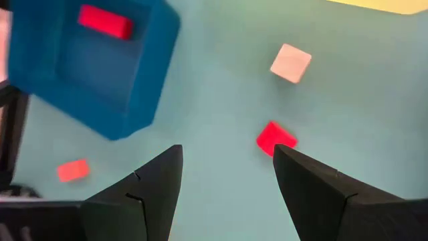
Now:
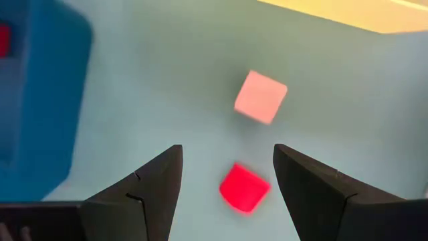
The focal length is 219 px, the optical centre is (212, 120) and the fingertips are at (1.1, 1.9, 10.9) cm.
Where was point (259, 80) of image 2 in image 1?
[290, 51]
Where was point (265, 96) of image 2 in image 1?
[293, 62]
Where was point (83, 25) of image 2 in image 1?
[176, 16]
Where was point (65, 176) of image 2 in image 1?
[151, 121]
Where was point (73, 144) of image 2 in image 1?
[158, 99]
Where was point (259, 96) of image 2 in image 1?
[289, 62]
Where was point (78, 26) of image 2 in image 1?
[174, 15]
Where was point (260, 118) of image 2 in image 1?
[289, 79]
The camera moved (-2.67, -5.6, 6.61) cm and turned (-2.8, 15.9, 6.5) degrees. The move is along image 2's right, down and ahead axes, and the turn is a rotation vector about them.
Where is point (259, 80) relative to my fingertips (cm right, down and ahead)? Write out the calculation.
Same point in image 1: (290, 51)
Lens distortion: small
With the camera's turn undone = (290, 51) rotated by (2.8, -15.9, -6.5) degrees = (219, 38)
Parallax in y = 38 − 80 = -42 px
Pixels from centre = 38 − 120 = -82 px
Depth = (focal length × move down − pixels from centre × move ahead) / parallax = (219 × (-5.6) − (-82) × 6.61) / (-42) = (-1226.4 − (-542.02)) / (-42) = -684.38 / (-42) = 16.3 cm
Right of the camera = (x − centre x) × depth / focal length = (259 − 212) × 16.3 / 219 = 3.5 cm
Down from the camera = (y − centre y) × depth / focal length = (80 − 120) × 16.3 / 219 = -3.0 cm
From the fingertips = (right, down, depth) − fingertips = (3.5, -3.0, 16.3) − (1.1, 1.9, 10.9) = (2.4, -4.9, 5.4) cm
Between the fingers? no
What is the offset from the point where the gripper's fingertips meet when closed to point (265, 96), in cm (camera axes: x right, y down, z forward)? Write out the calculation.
Same point in image 1: (293, 62)
Lens distortion: small
With the camera's turn undone = (293, 62) rotated by (2.8, -15.9, -6.5) degrees = (222, 49)
Parallax in y = 49 − 96 = -47 px
Pixels from centre = 49 − 120 = -71 px
Depth = (focal length × move down − pixels from centre × move ahead) / parallax = (219 × (-5.6) − (-71) × 6.61) / (-47) = (-1226.4 − (-469.31)) / (-47) = -757.09 / (-47) = 16.1 cm
Right of the camera = (x − centre x) × depth / focal length = (265 − 212) × 16.1 / 219 = 3.9 cm
Down from the camera = (y − centre y) × depth / focal length = (96 − 120) × 16.1 / 219 = -1.8 cm
From the fingertips = (right, down, depth) − fingertips = (3.9, -1.8, 16.1) − (1.1, 1.9, 10.9) = (2.8, -3.7, 5.2) cm
Between the fingers? no
